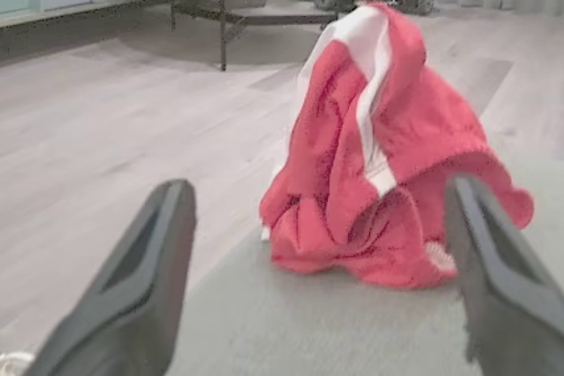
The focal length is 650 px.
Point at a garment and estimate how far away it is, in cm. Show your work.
Location: (386, 135)
Edges: (268, 234), (464, 101)
Span in pixels = sqrt((464 - 268)^2 + (234 - 101)^2) = 237 px
True span ≈ 15.9 cm
Depth = focal length * true span / span in pixels = 650 * 15.9 / 237 = 43.6 cm
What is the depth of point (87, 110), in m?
1.790
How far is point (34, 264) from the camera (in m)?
1.082
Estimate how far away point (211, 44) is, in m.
2.578
